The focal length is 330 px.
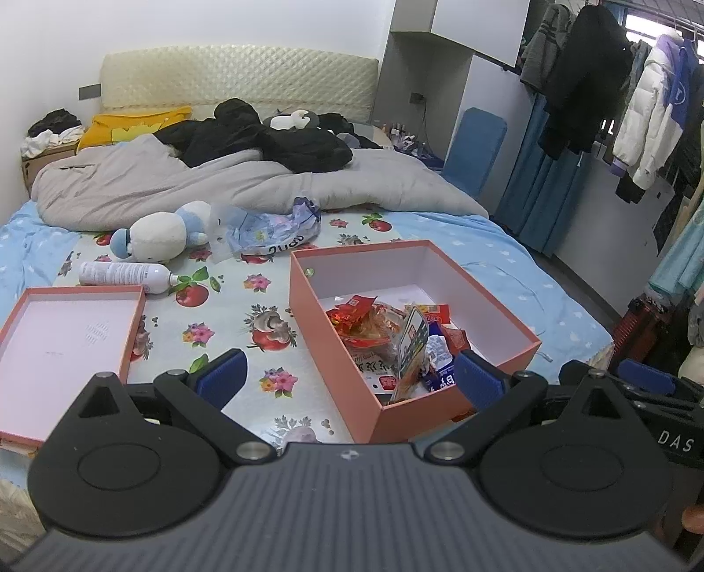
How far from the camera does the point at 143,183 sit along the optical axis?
832 millimetres

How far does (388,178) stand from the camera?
109.0cm

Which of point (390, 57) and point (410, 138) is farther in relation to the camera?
point (410, 138)

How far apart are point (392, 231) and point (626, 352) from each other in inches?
58.38

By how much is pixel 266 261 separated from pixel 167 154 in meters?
0.678

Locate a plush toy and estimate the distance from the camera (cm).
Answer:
(163,231), 59.3 cm

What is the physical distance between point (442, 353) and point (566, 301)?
568 mm

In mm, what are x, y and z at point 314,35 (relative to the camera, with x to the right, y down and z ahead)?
(-249, -1581, 1730)

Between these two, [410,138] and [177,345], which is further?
[410,138]

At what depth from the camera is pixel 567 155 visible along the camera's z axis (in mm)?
1887

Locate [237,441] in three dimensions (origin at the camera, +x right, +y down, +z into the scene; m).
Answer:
(-0.025, 0.036, 0.062)

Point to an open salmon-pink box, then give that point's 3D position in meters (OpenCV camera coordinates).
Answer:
[484,304], at (0.242, 0.051, 0.572)

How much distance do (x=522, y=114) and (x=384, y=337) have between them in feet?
7.862

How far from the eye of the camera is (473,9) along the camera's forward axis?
1406 mm

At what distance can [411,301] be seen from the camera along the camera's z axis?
2.325 ft

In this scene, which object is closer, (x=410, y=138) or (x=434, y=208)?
(x=434, y=208)

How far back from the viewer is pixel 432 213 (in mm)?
1100

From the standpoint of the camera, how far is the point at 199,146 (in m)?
1.019

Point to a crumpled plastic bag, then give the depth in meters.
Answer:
(273, 229), 0.806 meters

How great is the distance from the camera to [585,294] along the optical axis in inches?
80.02

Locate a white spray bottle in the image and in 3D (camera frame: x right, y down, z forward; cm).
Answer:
(123, 275), at (-44.8, -0.2, 53.3)
